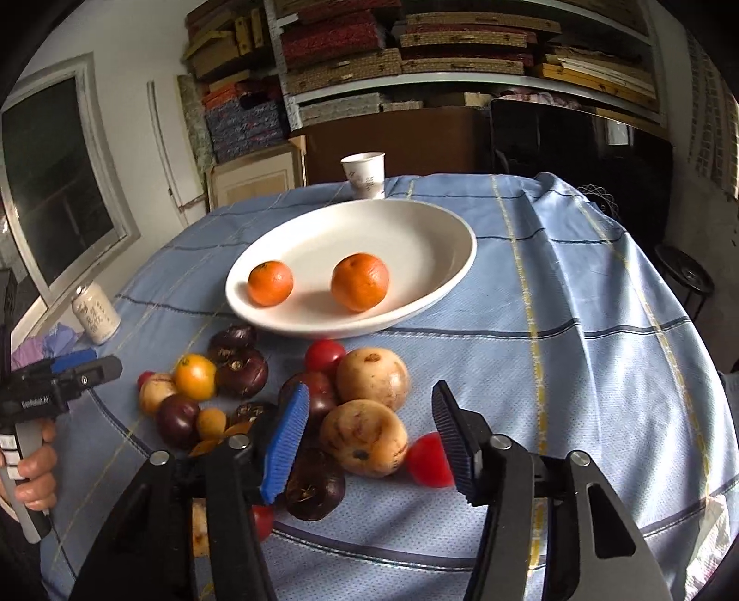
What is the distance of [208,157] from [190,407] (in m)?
1.772

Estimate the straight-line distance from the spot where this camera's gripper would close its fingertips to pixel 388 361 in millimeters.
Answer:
37

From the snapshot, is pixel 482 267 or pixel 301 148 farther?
pixel 301 148

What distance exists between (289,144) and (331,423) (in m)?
1.406

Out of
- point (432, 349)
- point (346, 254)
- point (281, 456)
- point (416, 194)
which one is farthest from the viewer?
point (416, 194)

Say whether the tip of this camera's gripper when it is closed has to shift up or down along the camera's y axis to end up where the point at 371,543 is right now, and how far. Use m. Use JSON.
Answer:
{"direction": "down", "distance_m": 0.079}

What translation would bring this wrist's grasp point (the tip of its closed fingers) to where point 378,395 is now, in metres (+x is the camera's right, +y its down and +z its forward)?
(0.003, 0.008, 0.025)

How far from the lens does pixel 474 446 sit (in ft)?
0.238

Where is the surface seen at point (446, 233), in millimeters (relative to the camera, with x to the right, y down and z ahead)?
(83, -91, 298)

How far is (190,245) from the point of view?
1.605ft

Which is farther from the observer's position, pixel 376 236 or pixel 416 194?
pixel 416 194

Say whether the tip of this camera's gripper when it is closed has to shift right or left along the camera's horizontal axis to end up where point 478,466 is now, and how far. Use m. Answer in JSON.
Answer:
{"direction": "right", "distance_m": 0.029}

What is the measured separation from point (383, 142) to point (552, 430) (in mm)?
1286

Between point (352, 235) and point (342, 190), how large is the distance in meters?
0.253

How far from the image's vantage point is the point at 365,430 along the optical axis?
0.126 m

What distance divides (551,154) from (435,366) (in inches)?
46.03

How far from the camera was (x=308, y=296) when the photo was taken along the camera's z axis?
26.8 centimetres

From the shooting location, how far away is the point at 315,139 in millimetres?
1158

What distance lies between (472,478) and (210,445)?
141 millimetres

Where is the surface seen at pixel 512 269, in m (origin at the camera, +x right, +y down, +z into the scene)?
(0.146, -0.048, 0.266)

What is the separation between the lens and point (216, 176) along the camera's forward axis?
1.296m

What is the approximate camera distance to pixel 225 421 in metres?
0.161

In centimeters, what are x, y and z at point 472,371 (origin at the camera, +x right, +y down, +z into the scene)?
(7.0, 3.9, 18.6)

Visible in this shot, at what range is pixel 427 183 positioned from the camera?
49.0cm

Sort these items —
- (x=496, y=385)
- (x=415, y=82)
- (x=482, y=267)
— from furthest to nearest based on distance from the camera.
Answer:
1. (x=415, y=82)
2. (x=482, y=267)
3. (x=496, y=385)

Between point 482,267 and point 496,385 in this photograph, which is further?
point 482,267

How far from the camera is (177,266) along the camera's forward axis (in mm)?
423
